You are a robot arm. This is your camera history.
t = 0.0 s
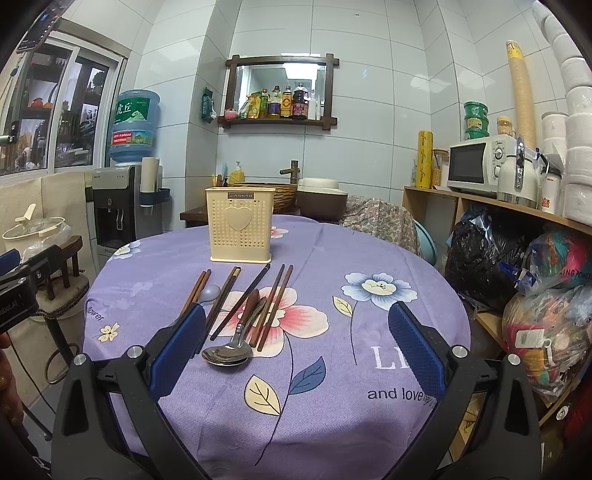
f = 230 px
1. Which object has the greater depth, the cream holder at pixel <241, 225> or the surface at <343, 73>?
The surface at <343, 73>
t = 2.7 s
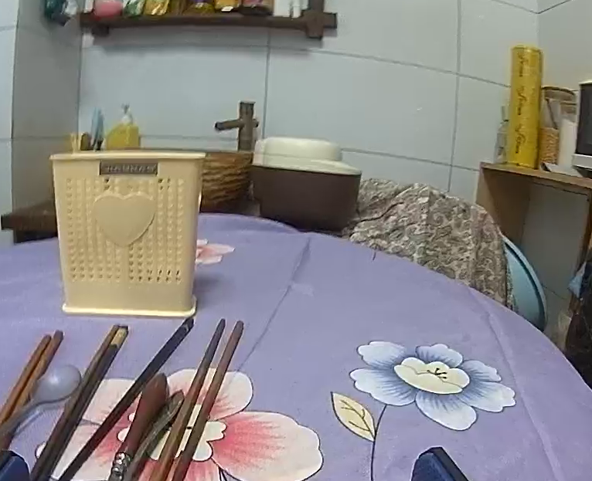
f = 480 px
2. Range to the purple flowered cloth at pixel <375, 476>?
240 millimeters
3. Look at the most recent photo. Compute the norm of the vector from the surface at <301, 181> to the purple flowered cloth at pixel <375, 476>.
755 millimeters
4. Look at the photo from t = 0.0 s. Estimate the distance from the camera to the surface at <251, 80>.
1276 millimeters
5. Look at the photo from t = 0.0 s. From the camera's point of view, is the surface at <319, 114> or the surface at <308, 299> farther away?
The surface at <319, 114>
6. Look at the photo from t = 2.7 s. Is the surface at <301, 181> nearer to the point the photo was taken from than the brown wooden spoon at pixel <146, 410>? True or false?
False
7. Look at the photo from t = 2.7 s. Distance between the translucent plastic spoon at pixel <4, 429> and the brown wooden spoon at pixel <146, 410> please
91 millimeters
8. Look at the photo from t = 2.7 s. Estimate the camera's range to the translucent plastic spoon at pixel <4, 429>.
226 millimeters
